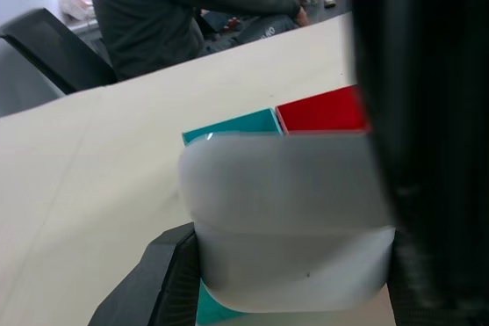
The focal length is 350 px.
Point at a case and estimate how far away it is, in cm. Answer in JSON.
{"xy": [290, 232], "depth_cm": 7.5}
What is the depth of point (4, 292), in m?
0.256
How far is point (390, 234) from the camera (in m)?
0.082
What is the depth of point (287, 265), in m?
0.082
